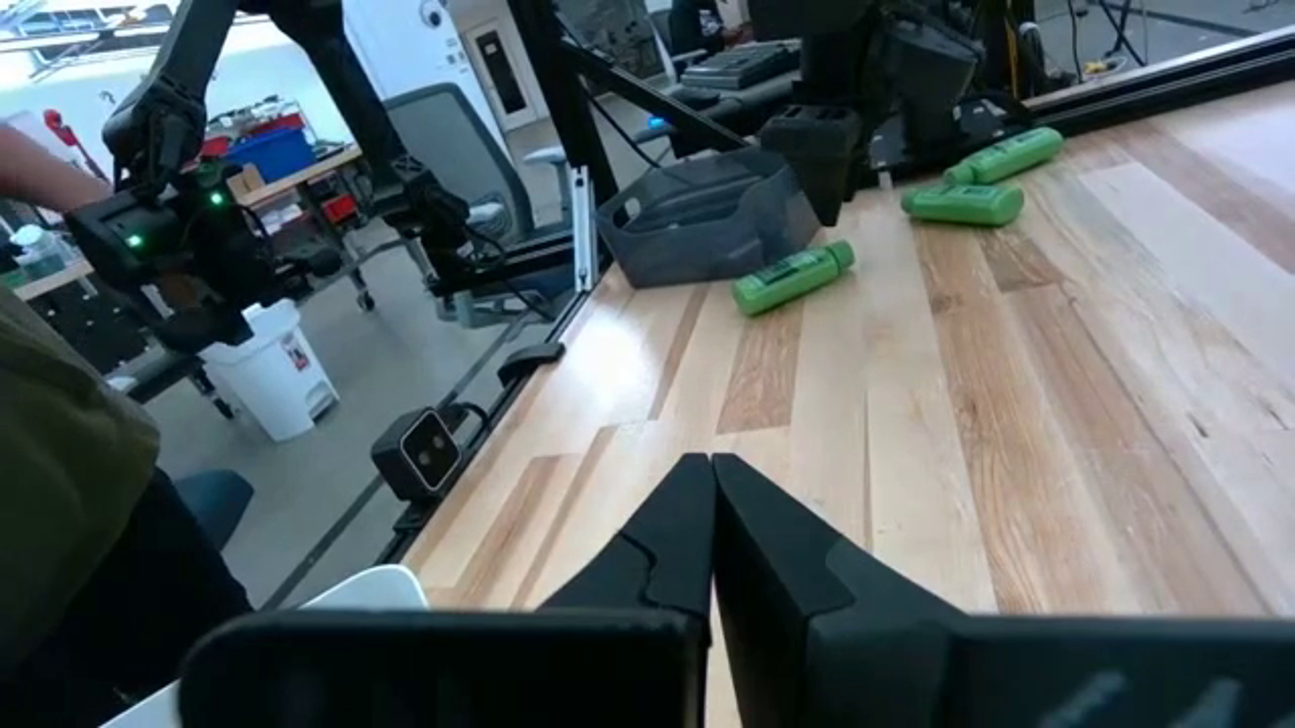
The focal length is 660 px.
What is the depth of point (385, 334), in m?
3.709
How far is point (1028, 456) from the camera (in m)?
0.303
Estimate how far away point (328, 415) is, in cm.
297.3
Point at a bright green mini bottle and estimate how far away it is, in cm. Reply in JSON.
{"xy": [806, 269], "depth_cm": 51.6}
